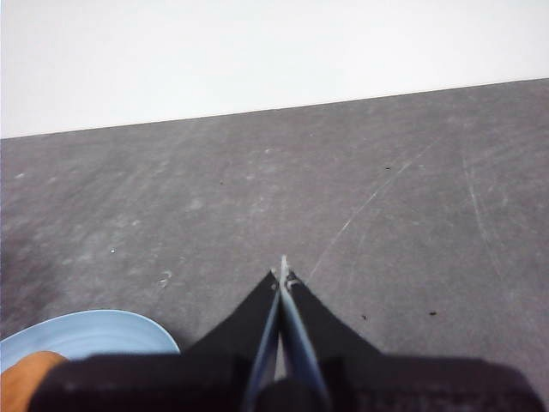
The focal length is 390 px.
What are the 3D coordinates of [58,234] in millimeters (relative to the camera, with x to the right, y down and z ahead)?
(-272, 37, 475)

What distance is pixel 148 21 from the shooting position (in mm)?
702

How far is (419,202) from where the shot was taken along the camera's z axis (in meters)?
0.429

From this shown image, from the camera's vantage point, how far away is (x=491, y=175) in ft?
1.493

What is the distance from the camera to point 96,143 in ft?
2.388

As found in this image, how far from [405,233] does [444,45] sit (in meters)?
0.463

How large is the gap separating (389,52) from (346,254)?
1.572 feet

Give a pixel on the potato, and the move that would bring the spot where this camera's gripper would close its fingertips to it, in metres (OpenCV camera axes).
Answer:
(26, 370), offset (-0.159, 0.077, 0.107)

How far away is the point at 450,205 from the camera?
417mm

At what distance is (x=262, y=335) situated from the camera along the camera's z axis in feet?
0.286

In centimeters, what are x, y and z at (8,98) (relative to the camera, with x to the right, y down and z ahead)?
(-56.1, -21.9, 79.4)

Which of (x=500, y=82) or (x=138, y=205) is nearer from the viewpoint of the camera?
(x=138, y=205)

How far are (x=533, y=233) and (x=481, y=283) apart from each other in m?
0.090

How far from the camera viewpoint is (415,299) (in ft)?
1.041

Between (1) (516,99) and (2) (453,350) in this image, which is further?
(1) (516,99)

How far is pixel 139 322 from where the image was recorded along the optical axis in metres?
0.309

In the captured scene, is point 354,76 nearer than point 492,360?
No

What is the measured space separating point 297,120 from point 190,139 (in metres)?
0.194
